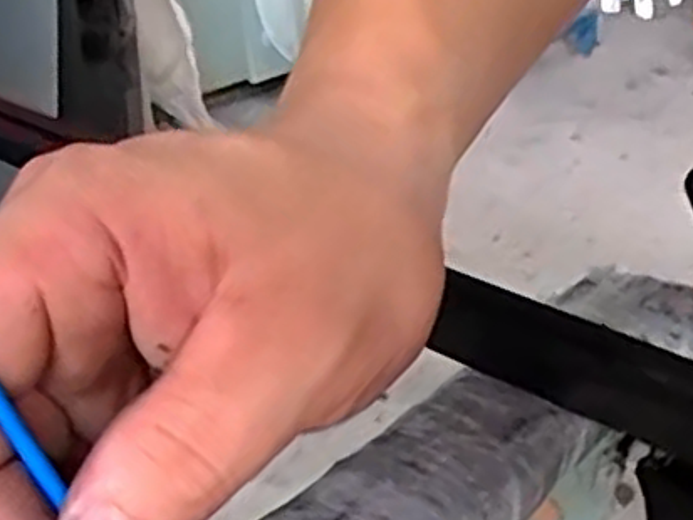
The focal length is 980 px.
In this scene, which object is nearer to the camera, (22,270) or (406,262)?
(22,270)

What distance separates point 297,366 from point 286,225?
2.7 centimetres

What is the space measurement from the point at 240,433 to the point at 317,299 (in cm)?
2.9

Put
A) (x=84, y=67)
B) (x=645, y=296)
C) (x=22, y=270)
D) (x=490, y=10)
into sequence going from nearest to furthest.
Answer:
(x=22, y=270) → (x=490, y=10) → (x=645, y=296) → (x=84, y=67)

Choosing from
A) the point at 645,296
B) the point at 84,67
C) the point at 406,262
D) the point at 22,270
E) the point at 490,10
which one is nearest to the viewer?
the point at 22,270

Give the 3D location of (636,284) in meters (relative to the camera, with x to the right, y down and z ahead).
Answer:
(0.130, 0.012, 0.458)

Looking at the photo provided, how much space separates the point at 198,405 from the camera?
173 mm

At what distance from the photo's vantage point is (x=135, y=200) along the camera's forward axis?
0.180m

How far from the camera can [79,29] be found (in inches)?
73.25

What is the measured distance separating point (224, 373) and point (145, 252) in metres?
0.027

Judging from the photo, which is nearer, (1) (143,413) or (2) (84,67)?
(1) (143,413)

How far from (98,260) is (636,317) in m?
0.311

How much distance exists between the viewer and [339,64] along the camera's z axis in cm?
24.3

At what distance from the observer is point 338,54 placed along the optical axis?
247 millimetres

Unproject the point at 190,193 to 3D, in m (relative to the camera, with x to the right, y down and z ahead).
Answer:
(-0.029, -0.012, 0.182)

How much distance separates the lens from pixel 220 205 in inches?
7.17

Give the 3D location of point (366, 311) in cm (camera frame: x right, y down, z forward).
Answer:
(0.4, 1.0, 18.7)

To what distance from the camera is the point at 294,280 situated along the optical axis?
18.1 centimetres

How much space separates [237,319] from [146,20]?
2130 mm

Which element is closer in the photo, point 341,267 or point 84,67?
point 341,267

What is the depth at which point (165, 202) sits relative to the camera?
7.12 inches

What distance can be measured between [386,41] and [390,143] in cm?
3.7

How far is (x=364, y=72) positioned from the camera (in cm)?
23.7
